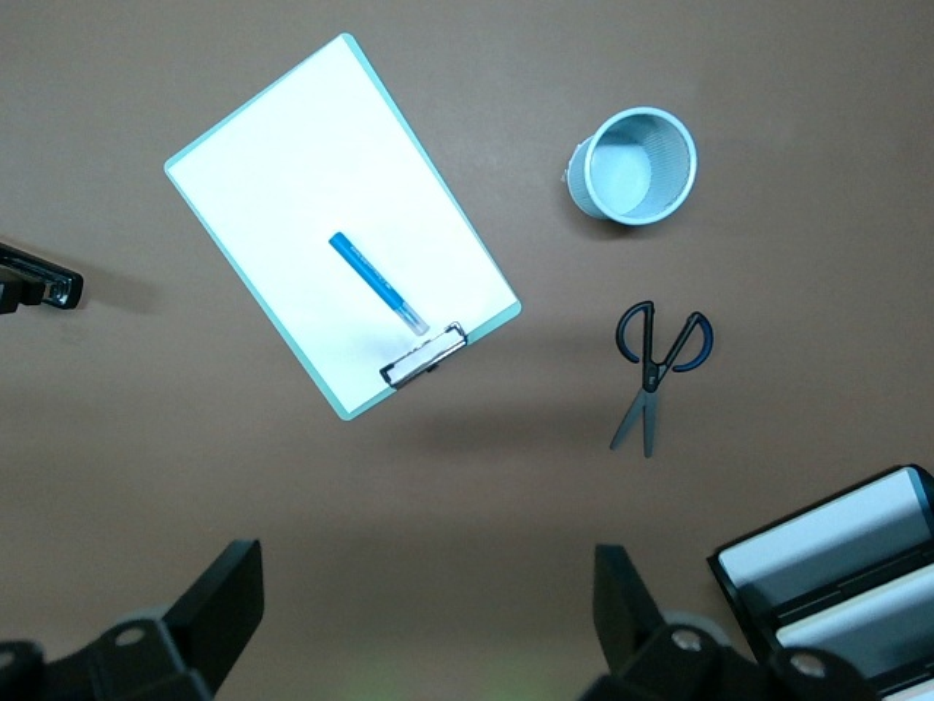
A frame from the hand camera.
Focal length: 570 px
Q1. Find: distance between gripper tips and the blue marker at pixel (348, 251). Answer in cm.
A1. My estimate: 42.9 centimeters.

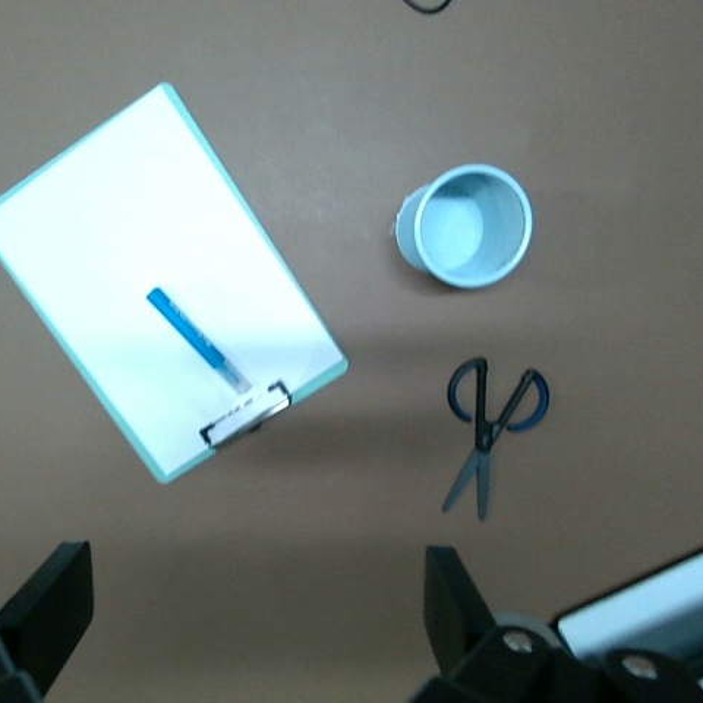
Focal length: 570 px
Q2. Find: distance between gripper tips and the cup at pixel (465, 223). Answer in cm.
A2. My estimate: 42.5 centimeters.

